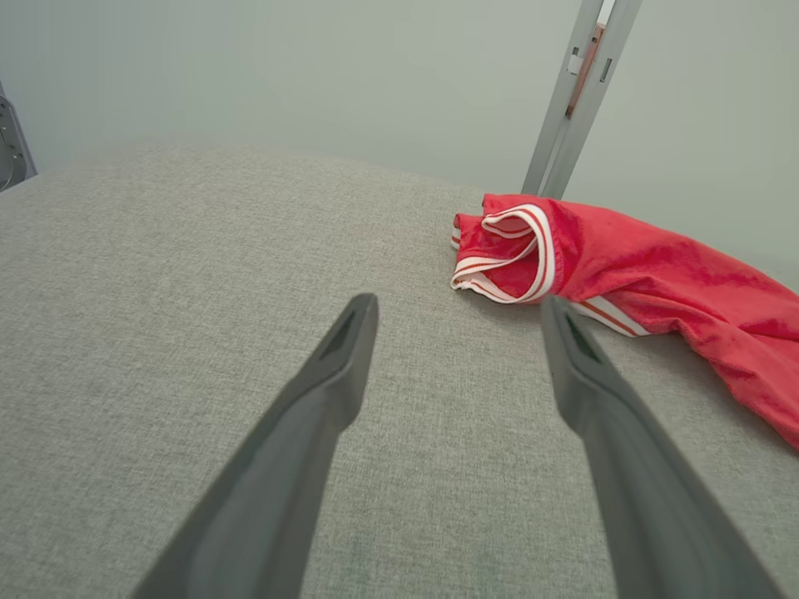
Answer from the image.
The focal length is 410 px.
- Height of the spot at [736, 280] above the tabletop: 2.7 centimetres.
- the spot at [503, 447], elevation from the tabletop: 0.0 centimetres.
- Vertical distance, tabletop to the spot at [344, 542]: 0.0 centimetres.
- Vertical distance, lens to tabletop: 18.0 centimetres.
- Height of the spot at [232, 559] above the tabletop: 11.3 centimetres.
